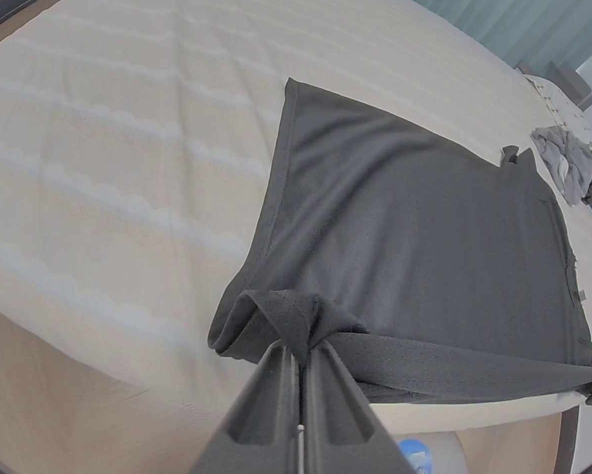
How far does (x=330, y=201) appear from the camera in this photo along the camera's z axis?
9.19 inches

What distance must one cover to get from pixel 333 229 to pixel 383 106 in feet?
0.748

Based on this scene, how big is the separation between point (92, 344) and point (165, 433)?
47.0 centimetres

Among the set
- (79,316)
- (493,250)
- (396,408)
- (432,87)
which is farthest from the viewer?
(432,87)

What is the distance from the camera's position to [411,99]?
1.208 ft

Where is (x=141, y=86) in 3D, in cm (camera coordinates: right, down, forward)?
(-16.6, -15.7, 22.4)

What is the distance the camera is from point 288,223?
21.4cm

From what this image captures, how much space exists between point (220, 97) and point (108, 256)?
0.193 metres

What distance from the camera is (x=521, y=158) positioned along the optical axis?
410mm

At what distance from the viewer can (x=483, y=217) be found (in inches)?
11.93

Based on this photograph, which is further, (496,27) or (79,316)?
(496,27)

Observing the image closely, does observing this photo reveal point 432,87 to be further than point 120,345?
Yes

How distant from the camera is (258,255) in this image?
202 millimetres

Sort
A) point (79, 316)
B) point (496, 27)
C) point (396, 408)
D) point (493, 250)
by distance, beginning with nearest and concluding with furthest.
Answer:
point (79, 316) → point (396, 408) → point (493, 250) → point (496, 27)

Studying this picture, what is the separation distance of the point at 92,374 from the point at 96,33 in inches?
24.85

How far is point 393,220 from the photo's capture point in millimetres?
250

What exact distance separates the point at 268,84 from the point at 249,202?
164 mm

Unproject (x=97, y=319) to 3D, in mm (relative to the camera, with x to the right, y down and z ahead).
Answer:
(-137, 60, 152)

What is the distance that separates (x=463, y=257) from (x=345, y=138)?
0.189m

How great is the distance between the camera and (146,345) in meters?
0.158

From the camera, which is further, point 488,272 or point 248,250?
point 488,272

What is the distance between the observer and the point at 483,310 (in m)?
0.246

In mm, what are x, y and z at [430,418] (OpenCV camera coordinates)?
(123, 171, 200)
